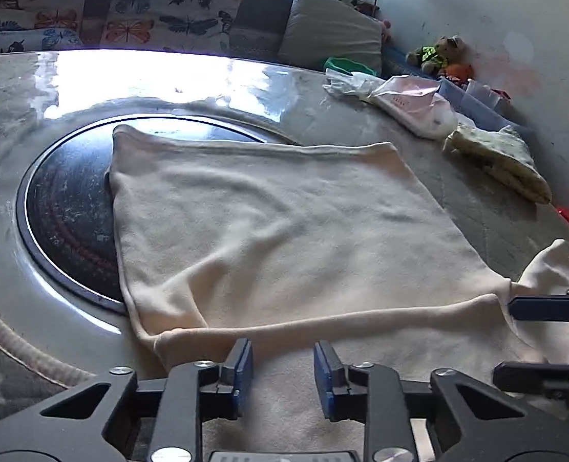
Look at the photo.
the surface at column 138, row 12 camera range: 1405 mm
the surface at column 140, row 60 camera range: 458 mm
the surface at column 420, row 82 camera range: 526 mm
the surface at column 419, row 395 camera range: 90 mm
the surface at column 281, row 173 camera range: 321 mm
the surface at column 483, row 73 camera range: 1698 mm
